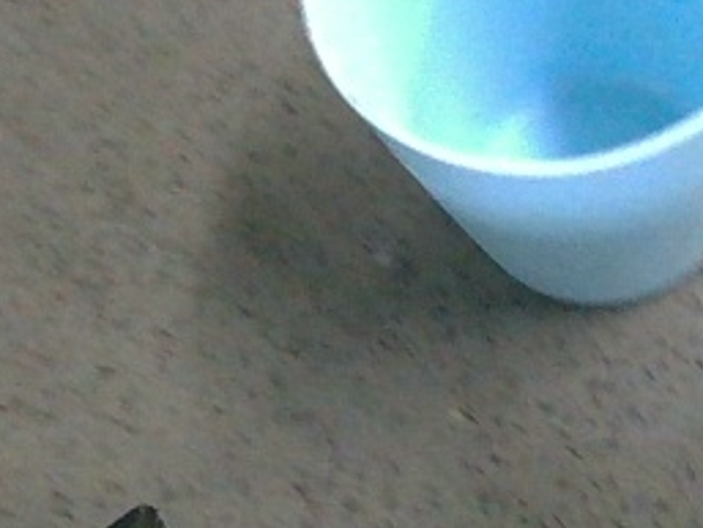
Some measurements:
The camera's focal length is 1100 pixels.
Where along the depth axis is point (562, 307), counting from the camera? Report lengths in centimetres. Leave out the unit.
22.6
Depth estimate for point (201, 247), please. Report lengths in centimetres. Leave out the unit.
25.7
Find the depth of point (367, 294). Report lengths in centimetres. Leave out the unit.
24.0
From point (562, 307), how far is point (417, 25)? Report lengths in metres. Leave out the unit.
0.067
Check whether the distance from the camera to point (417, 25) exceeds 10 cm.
Yes
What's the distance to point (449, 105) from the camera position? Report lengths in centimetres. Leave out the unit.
22.1
